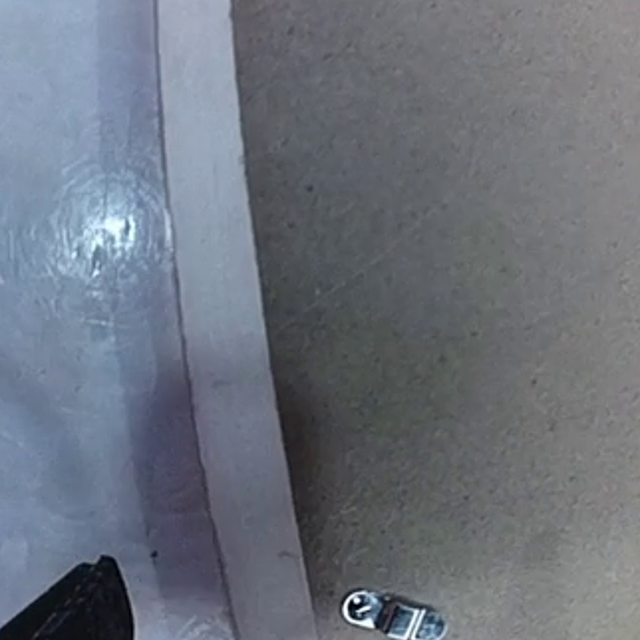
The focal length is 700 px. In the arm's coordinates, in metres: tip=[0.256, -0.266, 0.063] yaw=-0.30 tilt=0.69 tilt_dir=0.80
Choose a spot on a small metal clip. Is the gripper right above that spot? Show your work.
Small metal clip: at (380, 613)
Going straight down, the gripper lands at: (324, 533)
Offset right in the image ≈ 0.013 m
Offset up in the image ≈ -0.020 m
Image right, in the arm's axes = (cos(yaw), sin(yaw)) = (cos(-0.30), sin(-0.30)) = (0.955, -0.296)
Image up, in the arm's axes = (-sin(yaw), cos(yaw)) = (0.296, 0.955)
Move = offset right · image right + offset up · image up = 0.013 · (0.955, -0.296) + (-0.020) · (0.296, 0.955) = (0.006, -0.023) m
New position = tip + move = (0.256, -0.266) + (0.006, -0.023) = (0.262, -0.289) m
Length of the move = √(0.006² + (-0.023)²) = 0.024 m
Lined up (within 0.02 m)? 0.024 ≥ 0.02, so no
